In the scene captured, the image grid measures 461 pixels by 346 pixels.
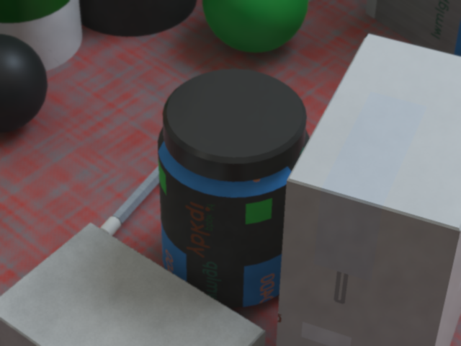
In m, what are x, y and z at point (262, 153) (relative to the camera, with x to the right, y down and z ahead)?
(0.014, -0.008, 0.498)

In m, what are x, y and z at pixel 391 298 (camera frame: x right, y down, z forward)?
(0.062, 0.048, 0.433)

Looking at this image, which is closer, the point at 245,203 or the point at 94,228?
the point at 245,203

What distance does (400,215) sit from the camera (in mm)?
403

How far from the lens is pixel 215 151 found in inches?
19.62

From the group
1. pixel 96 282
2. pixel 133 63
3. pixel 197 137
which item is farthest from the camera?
pixel 133 63

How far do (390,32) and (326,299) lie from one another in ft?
1.073

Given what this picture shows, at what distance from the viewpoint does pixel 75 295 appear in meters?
0.539

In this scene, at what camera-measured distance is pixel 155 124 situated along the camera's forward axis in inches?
26.29

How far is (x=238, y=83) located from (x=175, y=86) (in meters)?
0.165

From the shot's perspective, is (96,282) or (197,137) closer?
(197,137)

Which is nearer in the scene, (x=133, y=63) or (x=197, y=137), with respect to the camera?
(x=197, y=137)

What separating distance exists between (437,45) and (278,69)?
10.2 cm

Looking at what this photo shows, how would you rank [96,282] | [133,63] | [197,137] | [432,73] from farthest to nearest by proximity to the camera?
[133,63] > [96,282] > [197,137] > [432,73]

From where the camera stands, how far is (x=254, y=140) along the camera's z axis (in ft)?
1.653

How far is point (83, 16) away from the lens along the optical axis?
732 millimetres

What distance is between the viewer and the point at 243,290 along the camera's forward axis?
0.551m

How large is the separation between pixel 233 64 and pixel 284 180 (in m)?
0.211

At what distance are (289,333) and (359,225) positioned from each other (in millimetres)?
79

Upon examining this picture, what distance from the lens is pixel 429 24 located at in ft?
2.319

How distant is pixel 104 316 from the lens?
53.0 cm

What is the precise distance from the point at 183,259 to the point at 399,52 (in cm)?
15.3

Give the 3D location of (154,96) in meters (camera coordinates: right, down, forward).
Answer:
(-0.046, -0.046, 0.686)
